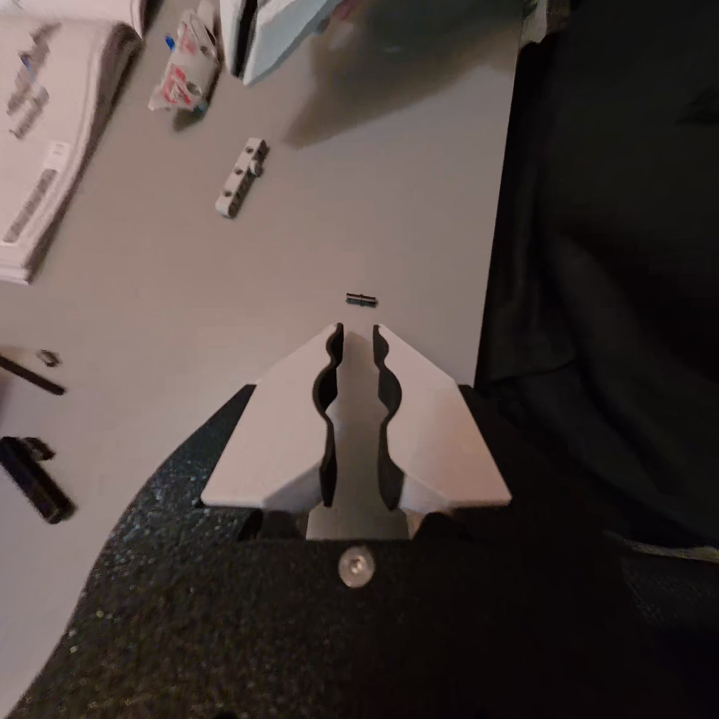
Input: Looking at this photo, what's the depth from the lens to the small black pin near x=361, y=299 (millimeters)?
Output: 162 mm
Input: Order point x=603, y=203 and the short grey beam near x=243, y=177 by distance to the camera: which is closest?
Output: Point x=603, y=203
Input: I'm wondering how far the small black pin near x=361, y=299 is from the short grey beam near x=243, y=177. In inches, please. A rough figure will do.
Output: 4 in
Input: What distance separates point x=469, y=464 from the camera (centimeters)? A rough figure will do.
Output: 7 cm
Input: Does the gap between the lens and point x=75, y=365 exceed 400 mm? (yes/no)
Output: No
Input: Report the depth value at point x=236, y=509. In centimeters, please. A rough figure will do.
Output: 6 cm
